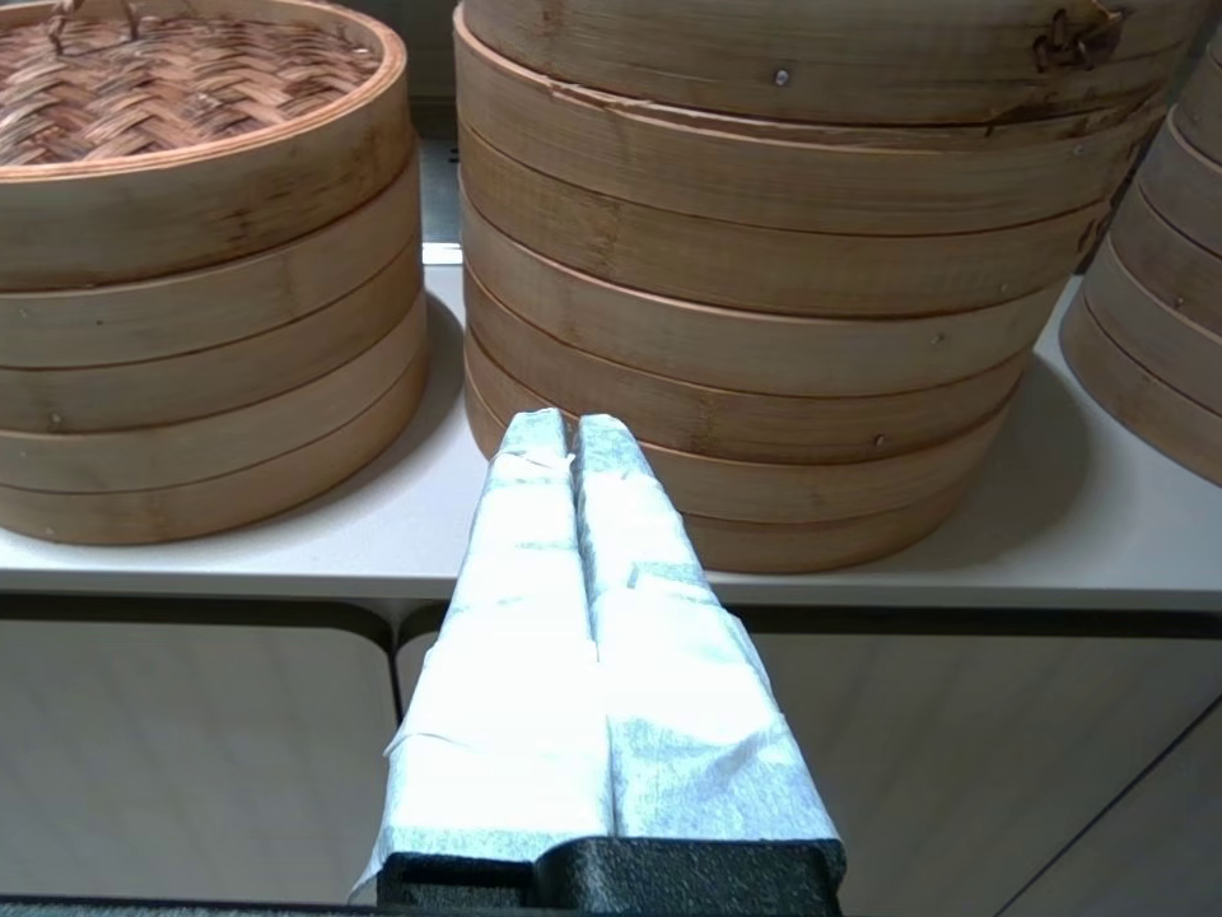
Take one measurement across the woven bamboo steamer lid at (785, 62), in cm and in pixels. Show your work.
Physical size ≈ 21.1 cm
Edges: (518, 62), (1181, 62)
Size in pixels = 1181 - 518 = 663 px
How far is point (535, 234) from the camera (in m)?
0.324
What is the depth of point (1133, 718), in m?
0.436
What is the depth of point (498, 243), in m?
0.343
